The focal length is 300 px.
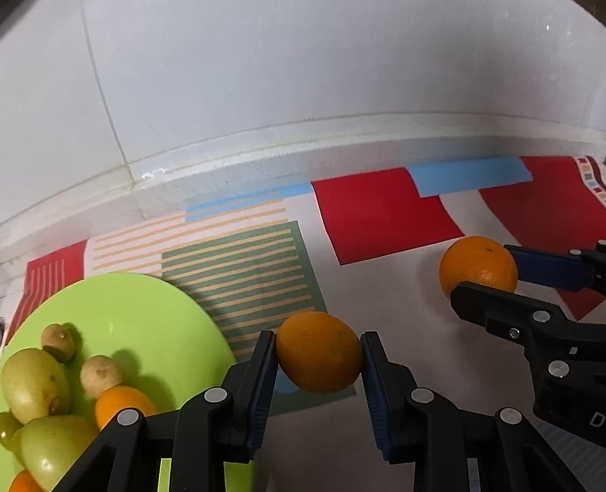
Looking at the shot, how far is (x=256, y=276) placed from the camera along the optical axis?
195mm

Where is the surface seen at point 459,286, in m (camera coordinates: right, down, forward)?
(0.070, 0.018, 0.121)

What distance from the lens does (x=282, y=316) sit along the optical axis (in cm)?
17.4

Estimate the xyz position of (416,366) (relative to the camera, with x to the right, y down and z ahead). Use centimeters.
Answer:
(6.1, 6.5, 14.4)

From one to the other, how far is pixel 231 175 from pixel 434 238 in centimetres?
16.6

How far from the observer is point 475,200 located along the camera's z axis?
237mm

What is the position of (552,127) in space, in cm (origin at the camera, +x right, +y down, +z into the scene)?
(32.9, -16.8, 27.5)

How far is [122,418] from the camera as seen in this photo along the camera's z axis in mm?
61

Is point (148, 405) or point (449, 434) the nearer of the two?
point (449, 434)

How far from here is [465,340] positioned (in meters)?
0.151

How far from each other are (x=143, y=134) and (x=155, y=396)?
0.620 ft

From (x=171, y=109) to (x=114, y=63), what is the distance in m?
0.062

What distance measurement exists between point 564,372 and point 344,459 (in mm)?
103

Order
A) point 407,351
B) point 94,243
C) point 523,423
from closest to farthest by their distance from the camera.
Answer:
point 523,423
point 407,351
point 94,243

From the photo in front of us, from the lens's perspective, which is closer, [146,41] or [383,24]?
[146,41]

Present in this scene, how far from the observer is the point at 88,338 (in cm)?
15.9

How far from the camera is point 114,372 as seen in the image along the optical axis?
4.93 inches

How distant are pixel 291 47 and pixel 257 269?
0.165 metres

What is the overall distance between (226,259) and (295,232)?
2.10 inches

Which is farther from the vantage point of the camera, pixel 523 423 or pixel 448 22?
pixel 448 22

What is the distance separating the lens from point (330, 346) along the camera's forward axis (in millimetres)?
102

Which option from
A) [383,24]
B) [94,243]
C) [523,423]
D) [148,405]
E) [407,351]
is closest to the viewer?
[523,423]

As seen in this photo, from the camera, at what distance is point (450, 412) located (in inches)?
2.53
